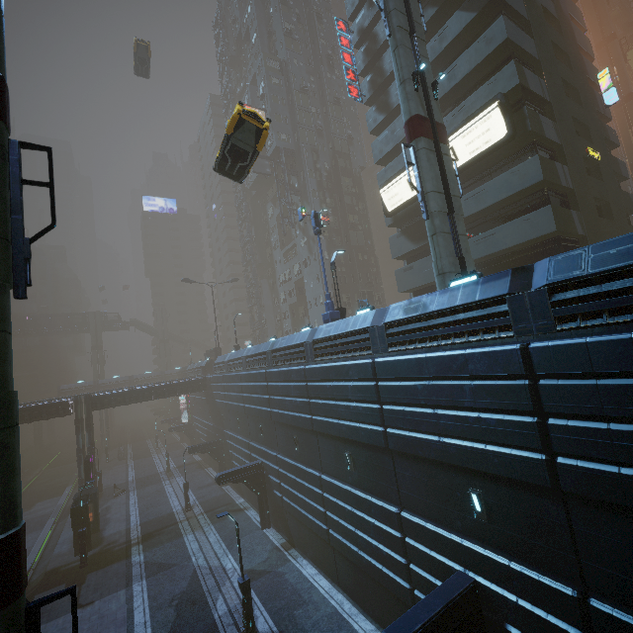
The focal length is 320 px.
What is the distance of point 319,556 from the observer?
730 inches

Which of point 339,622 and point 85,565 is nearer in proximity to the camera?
point 339,622

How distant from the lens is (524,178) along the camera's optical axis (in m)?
18.4

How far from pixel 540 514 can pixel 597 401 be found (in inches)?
142

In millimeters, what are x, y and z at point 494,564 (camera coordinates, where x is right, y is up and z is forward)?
(5197, -7253, 9266)

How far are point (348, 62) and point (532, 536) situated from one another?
3526cm

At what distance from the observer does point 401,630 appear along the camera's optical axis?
840 cm

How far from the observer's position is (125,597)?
18.8 meters

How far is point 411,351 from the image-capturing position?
39.1ft

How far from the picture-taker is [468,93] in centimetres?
2227

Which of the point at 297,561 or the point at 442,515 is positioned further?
the point at 297,561

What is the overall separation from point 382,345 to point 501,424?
538cm

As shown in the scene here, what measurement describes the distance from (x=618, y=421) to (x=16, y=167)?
45.7 ft

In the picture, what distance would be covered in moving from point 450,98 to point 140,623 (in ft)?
123

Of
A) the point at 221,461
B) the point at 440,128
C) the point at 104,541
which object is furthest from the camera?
the point at 221,461

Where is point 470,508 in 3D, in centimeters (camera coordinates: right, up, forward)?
(488, -610, 1004)

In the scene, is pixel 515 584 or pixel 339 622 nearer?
pixel 515 584

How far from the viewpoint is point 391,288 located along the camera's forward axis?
245 feet

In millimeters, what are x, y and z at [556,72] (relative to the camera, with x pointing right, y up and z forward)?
(16648, 16923, 21969)

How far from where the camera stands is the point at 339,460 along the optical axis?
16141 millimetres

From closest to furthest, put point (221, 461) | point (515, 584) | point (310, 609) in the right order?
1. point (515, 584)
2. point (310, 609)
3. point (221, 461)

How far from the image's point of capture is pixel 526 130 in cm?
1812

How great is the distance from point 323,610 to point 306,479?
19.4 ft
